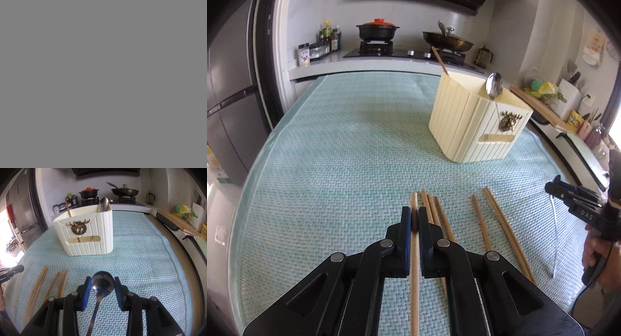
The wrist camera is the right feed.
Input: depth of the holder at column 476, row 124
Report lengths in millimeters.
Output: 209 millimeters
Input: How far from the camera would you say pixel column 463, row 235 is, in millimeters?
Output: 188 millimeters
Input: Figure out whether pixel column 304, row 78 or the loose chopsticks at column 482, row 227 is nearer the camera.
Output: the loose chopsticks at column 482, row 227
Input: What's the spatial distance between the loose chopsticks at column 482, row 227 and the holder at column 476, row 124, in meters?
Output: 0.144 meters
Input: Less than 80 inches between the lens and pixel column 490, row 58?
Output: yep
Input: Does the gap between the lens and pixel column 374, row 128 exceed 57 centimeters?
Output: nope
